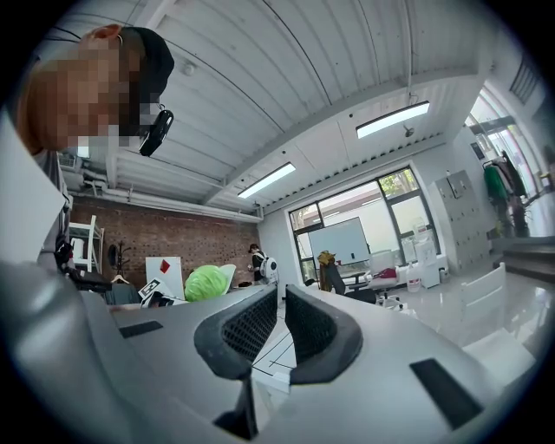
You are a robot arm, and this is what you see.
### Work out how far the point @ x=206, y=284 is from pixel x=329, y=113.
about 1.93 m

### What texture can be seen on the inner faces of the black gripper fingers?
The inner faces have a fine, mesh-like textured pattern.

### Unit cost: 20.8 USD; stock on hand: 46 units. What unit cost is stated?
20.8 USD

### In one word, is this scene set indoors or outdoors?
Indoors

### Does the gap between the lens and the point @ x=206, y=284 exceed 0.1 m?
yes

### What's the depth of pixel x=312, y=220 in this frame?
about 3.63 m

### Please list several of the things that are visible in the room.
Gripper, people, whiteboard, windows, ceiling lights, chairs

